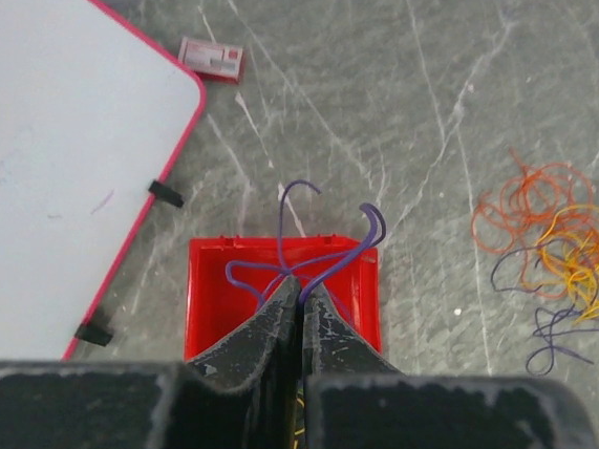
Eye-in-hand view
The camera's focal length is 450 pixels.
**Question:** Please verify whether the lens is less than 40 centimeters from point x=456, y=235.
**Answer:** no

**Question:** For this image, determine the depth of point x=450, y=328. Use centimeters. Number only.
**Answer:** 47.7

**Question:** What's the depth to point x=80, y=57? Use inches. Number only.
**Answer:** 15.7

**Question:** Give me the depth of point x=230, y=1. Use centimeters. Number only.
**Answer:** 54.6

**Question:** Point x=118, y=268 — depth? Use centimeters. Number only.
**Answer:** 47.7

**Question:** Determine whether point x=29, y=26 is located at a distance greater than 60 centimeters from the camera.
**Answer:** no

